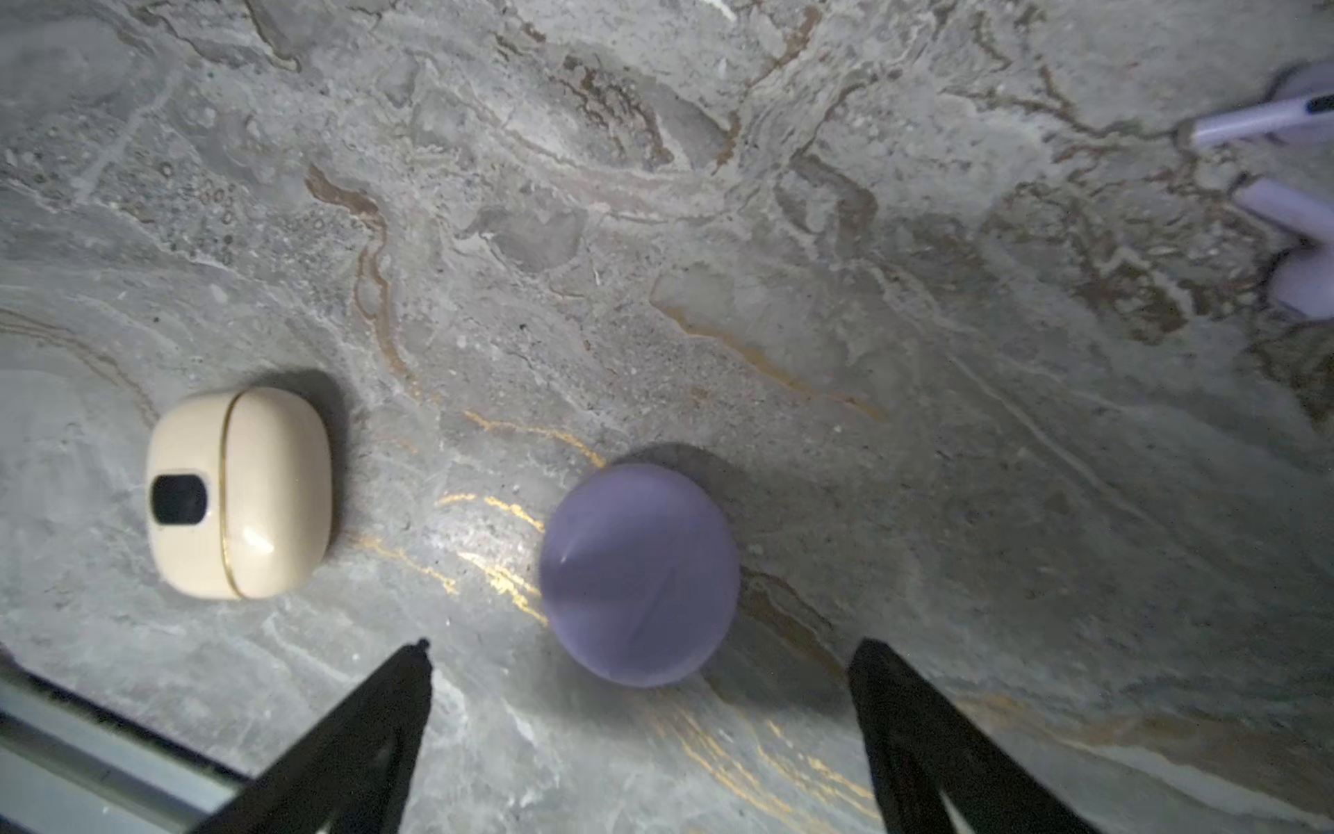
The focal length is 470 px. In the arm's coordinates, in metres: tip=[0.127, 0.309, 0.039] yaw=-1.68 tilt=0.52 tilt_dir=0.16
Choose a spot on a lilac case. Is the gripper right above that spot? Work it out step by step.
Lilac case: at (640, 574)
Spot straight below the gripper: (645, 643)
Error right in the image ~ -0.001 m
Error up in the image ~ 0.014 m
Image right, in the arm's axes = (cos(yaw), sin(yaw)) = (cos(-1.68), sin(-1.68)) = (-0.109, -0.994)
Image up, in the arm's axes = (-sin(yaw), cos(yaw)) = (0.994, -0.109)
Move = error right * image right + error up * image up = -0.001 * (-0.109, -0.994) + 0.014 * (0.994, -0.109) = (0.014, -0.001) m
Target = tip + move = (0.127, 0.309) + (0.014, -0.001) = (0.141, 0.308) m
Length of the move = sqrt(0.014**2 + (-0.001)**2) = 0.014 m
Lined up (within 0.02 m)? 0.014 < 0.02, so yes
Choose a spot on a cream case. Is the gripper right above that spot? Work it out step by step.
Cream case: at (238, 494)
Spot straight below the gripper: (645, 643)
Error right in the image ~ -0.103 m
Error up in the image ~ 0.030 m
Image right, in the arm's axes = (cos(yaw), sin(yaw)) = (cos(-1.68), sin(-1.68)) = (-0.109, -0.994)
Image up, in the arm's axes = (-sin(yaw), cos(yaw)) = (0.994, -0.109)
Move = error right * image right + error up * image up = -0.103 * (-0.109, -0.994) + 0.030 * (0.994, -0.109) = (0.041, 0.099) m
Target = tip + move = (0.127, 0.309) + (0.041, 0.099) = (0.168, 0.408) m
Length of the move = sqrt(0.041**2 + 0.099**2) = 0.107 m
Lined up (within 0.02 m)? 0.107 >= 0.02, so no
